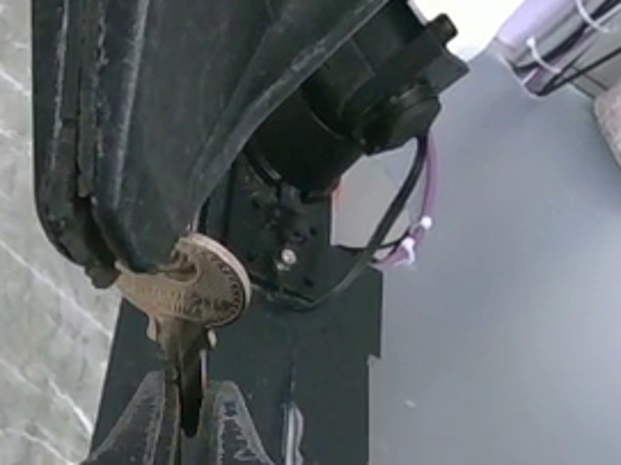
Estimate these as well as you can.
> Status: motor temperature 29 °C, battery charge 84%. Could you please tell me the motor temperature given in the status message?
The motor temperature is 29 °C.
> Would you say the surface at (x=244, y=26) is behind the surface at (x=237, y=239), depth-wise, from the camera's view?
No.
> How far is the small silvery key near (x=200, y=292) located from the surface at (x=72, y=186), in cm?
2.5 centimeters.
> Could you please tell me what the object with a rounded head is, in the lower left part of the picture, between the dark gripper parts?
It is a metal key.
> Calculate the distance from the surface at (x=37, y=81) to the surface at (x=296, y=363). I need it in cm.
40.8 centimeters.
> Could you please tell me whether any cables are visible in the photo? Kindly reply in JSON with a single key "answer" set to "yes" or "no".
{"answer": "yes"}
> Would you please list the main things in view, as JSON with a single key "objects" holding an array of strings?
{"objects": ["key", "black robotic gripper parts", "black cable", "purple cable", "cable ties", "screw", "grey surface", "marble-patterned surface"]}
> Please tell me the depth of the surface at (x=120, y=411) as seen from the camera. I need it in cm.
42.2 centimeters.
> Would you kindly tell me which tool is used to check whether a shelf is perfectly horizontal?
A spirit level
